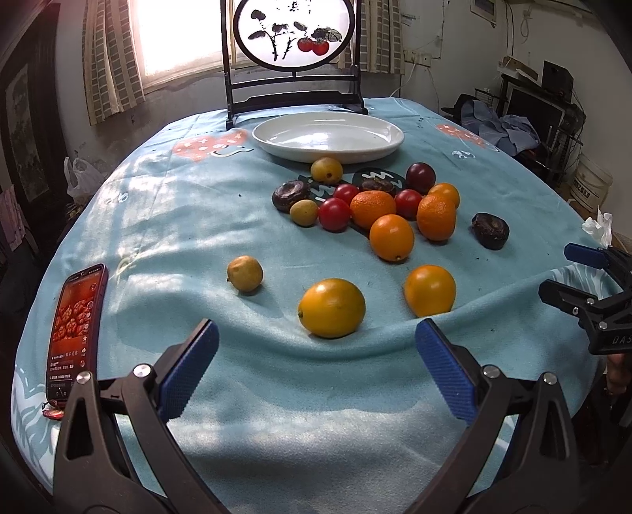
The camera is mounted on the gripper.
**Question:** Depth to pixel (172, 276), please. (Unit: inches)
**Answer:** About 7.3 in

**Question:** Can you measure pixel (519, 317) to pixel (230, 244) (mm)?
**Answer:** About 265 mm

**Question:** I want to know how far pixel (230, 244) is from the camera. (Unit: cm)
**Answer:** About 21.7 cm

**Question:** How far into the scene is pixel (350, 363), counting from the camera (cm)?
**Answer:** About 13.8 cm

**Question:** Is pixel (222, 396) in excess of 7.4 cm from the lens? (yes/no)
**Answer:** Yes

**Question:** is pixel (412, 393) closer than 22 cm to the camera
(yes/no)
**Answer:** Yes

